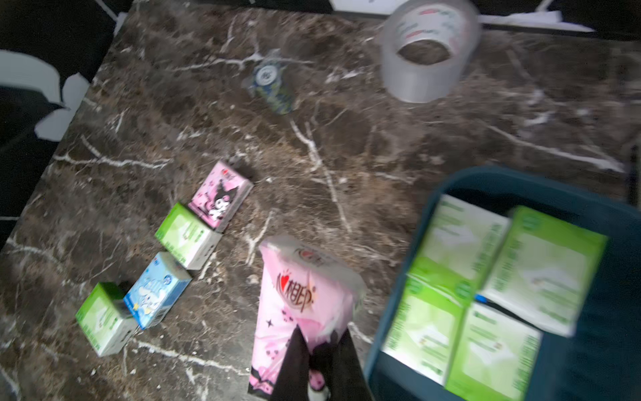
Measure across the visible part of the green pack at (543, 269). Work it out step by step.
Real size ~ 7.4 cm
Edge pixels: (525, 319), (561, 220)
Size in pixels = sqrt((561 - 525)**2 + (319 - 220)**2) = 105 px
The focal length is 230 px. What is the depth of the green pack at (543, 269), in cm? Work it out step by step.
Distance = focal length * real size / size in pixels = 230 * 7.4 / 105 = 16.2 cm
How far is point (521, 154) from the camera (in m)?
0.24
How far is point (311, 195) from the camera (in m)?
0.29
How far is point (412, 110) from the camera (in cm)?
27.9
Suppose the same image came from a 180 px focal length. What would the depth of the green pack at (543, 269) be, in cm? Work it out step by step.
Distance = focal length * real size / size in pixels = 180 * 7.4 / 105 = 12.7 cm
